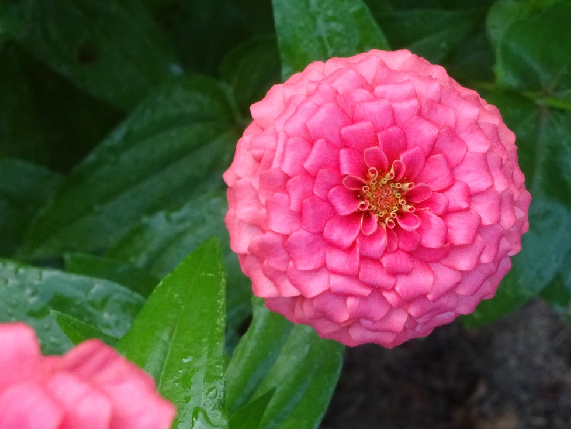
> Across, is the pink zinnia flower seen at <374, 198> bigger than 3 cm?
yes
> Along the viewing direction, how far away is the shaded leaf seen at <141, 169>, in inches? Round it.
about 11 in
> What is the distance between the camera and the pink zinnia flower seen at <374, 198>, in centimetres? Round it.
about 22 cm
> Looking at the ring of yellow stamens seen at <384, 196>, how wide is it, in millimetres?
about 12 mm
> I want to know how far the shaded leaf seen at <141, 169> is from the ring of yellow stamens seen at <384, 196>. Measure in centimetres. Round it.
about 10 cm
